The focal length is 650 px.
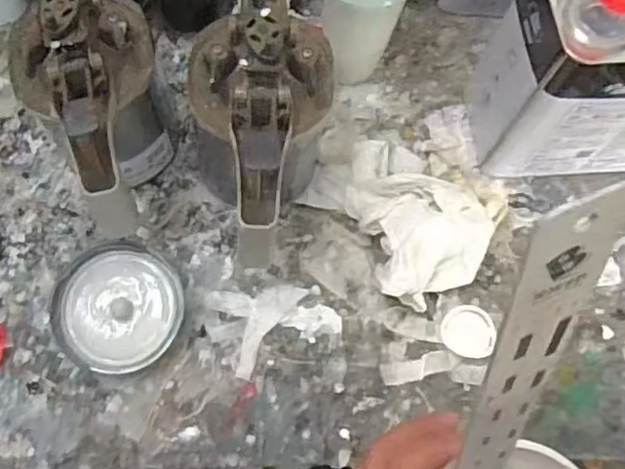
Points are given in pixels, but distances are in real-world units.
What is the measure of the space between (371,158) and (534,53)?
0.158 metres

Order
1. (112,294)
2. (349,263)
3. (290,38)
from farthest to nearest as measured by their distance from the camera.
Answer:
(349,263)
(112,294)
(290,38)

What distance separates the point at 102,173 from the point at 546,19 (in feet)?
1.094

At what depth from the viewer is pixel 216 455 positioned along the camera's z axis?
20.72 inches

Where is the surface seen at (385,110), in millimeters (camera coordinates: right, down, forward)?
(69, -120, 620)

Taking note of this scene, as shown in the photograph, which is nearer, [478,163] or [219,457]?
[219,457]

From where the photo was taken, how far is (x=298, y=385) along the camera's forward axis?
0.535 m

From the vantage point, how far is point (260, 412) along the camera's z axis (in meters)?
0.527

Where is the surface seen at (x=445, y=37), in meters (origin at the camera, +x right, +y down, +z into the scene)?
(0.133, -0.201, 0.652)

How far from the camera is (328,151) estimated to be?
22.90 inches

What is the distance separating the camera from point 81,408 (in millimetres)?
521

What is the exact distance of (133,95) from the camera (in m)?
0.457

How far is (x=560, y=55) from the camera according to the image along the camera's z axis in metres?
0.448

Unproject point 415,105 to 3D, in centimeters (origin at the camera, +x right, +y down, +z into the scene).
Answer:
(9.9, -12.5, 62.5)

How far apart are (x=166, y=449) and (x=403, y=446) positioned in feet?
0.718

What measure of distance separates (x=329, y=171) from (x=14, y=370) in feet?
1.036

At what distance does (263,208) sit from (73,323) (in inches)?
7.21

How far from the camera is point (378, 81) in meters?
0.633

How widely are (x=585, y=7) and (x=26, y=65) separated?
389mm

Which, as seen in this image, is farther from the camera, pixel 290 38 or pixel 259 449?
pixel 259 449

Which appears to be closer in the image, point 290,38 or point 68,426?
point 290,38

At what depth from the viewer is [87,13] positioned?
42.7cm

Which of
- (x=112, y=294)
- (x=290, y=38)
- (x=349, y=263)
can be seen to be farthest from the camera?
(x=349, y=263)
